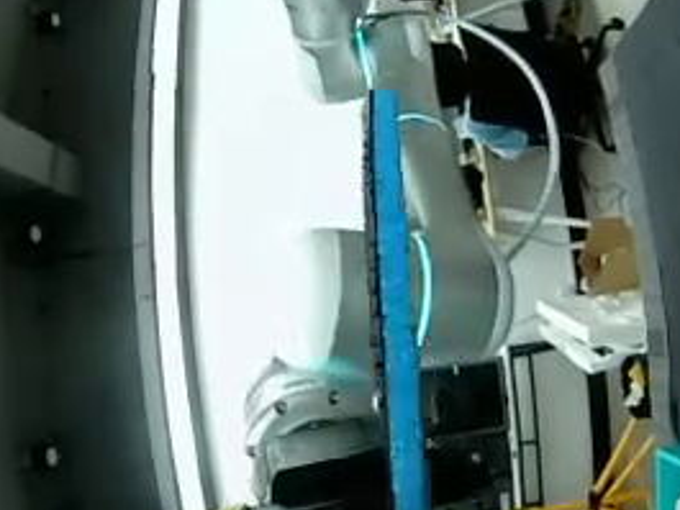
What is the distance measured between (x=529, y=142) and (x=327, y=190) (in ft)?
4.331

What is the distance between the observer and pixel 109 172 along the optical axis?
310.5 cm

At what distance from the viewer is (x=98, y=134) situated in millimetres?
3142

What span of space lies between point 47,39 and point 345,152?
2.270m

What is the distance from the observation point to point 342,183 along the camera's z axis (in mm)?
3244

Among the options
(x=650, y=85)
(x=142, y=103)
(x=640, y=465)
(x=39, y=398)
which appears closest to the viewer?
(x=650, y=85)

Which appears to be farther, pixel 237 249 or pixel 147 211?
pixel 237 249

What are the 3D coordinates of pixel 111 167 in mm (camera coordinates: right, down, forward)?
(-1406, -556, 3109)

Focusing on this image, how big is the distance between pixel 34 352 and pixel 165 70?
6.217ft

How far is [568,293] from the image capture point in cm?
302.7

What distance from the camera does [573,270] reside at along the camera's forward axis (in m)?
3.088

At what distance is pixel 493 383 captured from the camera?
263.9 cm

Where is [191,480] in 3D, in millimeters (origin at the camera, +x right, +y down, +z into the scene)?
(-865, 1254, 2801)

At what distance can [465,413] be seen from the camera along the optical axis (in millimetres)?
2624

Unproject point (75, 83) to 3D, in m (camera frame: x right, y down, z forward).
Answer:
(-1.766, -1.171, 3.191)

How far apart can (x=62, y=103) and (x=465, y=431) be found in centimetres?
319.0

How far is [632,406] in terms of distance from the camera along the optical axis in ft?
6.448

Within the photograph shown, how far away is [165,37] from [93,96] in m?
0.597

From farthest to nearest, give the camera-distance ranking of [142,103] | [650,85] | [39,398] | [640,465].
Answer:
[142,103], [39,398], [640,465], [650,85]

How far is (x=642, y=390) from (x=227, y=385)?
233.0 cm

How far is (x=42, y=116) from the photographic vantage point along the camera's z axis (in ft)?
10.244

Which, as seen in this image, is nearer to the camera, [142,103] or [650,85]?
[650,85]

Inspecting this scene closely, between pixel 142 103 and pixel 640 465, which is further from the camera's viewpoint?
pixel 142 103
